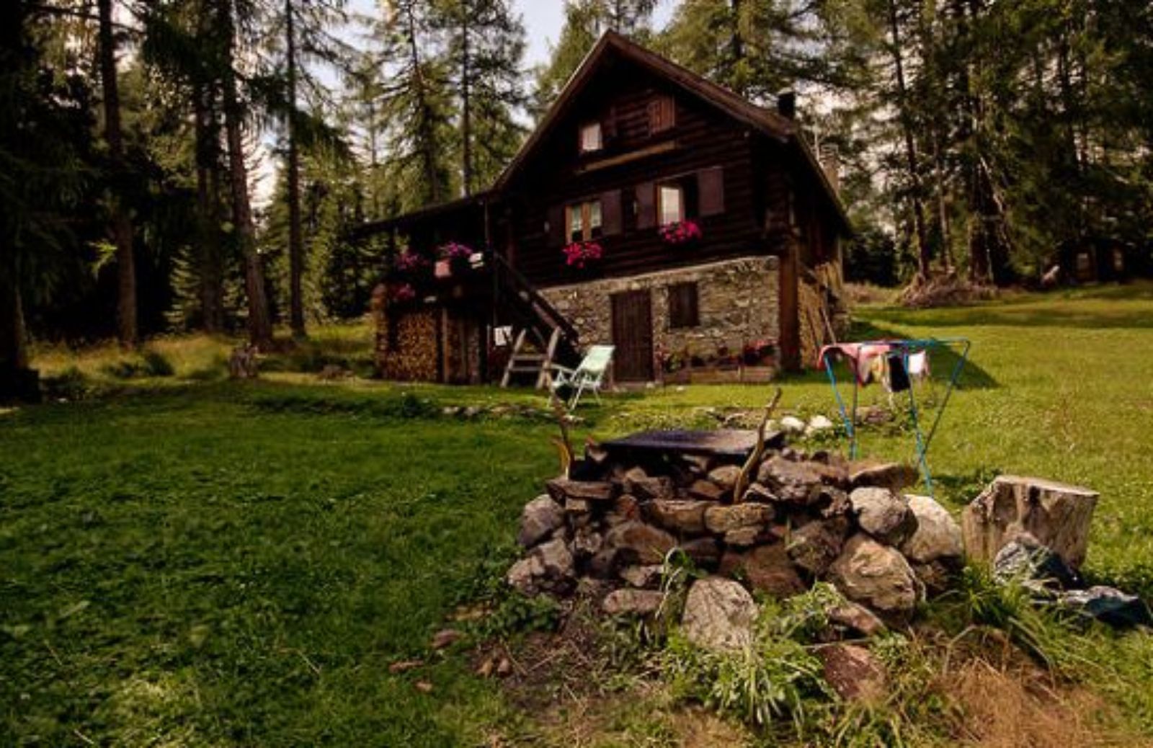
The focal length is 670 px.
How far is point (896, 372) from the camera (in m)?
6.30
